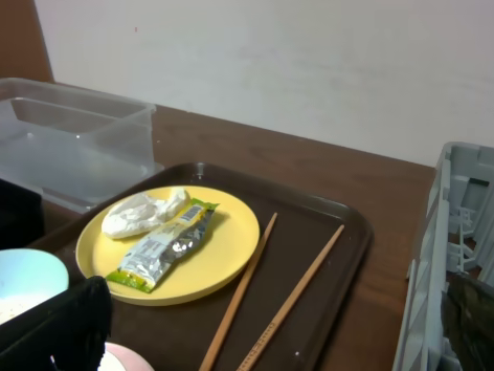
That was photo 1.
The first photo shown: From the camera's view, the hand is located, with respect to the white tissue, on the right.
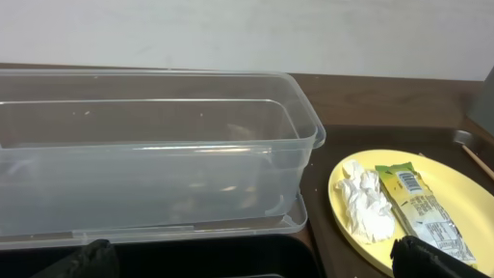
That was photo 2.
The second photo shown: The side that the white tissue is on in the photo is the right.
